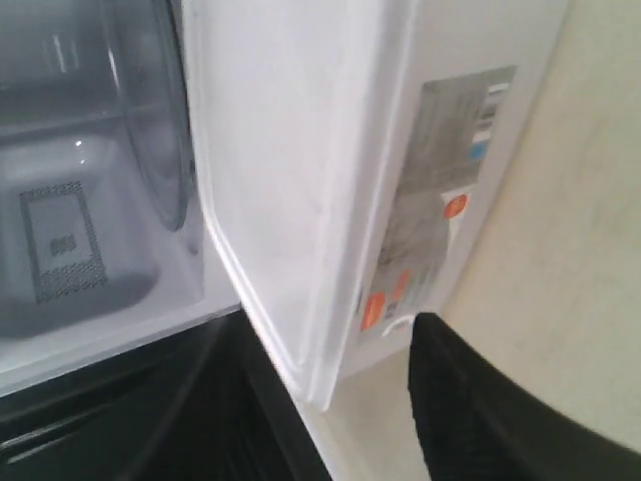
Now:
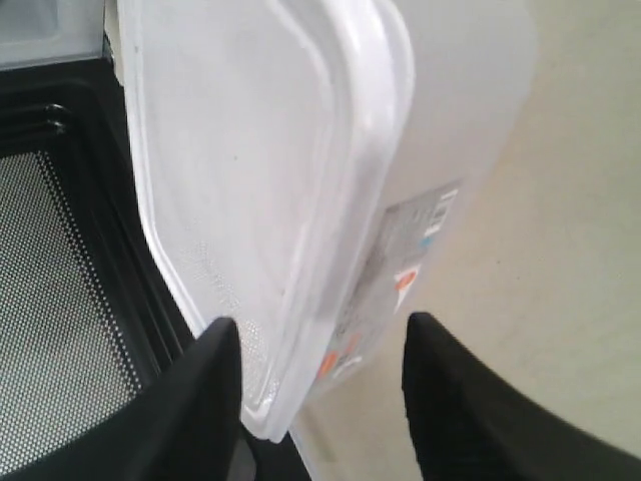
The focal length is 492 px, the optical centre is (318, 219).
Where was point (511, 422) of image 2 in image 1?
on the gripper
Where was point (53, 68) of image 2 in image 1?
[201, 326]
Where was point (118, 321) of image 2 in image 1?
out of view
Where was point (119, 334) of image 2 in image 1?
out of view
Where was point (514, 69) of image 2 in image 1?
out of view
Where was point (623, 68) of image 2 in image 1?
out of view
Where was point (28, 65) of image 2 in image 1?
[180, 327]
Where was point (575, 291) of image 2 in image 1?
out of view
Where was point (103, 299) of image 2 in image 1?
out of view
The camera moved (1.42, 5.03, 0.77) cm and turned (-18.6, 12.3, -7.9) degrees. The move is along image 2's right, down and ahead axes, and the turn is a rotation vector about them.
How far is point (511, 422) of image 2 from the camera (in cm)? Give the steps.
Same point in image 1: it moves with the camera, so can't triangulate
Depth ≈ 7.3 cm
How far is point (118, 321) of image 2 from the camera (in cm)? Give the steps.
Same point in image 1: out of view, so can't triangulate
Depth ≈ 31.2 cm
